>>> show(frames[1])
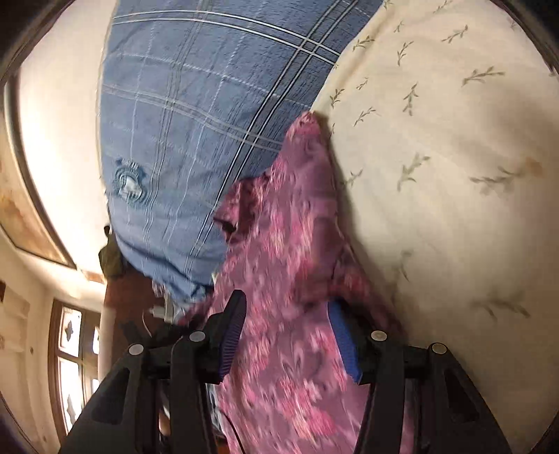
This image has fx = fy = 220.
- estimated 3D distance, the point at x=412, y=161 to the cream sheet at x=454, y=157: 0.03 m.
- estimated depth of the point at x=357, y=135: 0.14 m.
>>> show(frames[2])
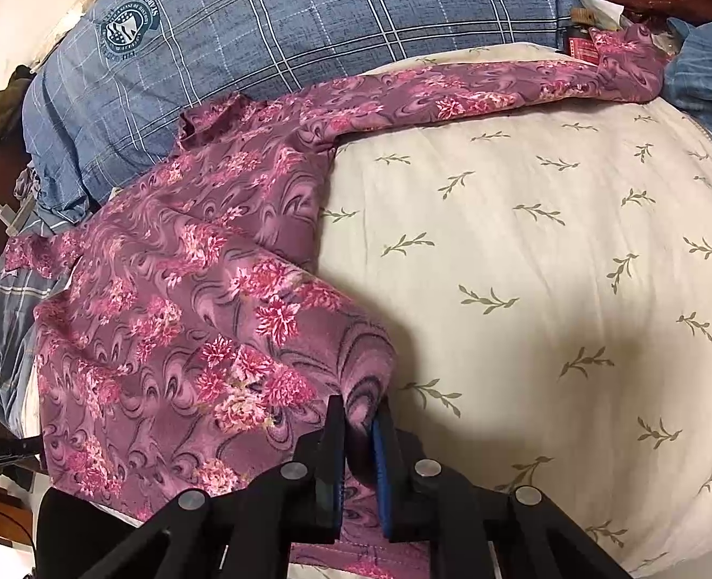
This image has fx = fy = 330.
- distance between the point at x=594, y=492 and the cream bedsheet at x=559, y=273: 0.09 m.
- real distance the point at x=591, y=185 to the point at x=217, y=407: 0.23 m.
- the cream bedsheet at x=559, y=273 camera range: 0.13 m.
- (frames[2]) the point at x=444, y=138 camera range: 0.20 m.
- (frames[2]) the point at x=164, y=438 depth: 0.15 m.
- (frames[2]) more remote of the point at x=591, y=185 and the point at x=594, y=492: The point at x=591, y=185.
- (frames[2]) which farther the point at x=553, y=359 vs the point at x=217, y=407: The point at x=217, y=407.
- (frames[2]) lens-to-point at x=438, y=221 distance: 0.17 m.
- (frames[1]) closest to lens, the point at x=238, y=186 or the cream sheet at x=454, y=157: The cream sheet at x=454, y=157.
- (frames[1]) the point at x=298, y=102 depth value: 0.23 m.
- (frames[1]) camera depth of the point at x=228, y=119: 0.26 m.
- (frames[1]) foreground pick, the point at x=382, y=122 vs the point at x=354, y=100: The point at x=382, y=122.
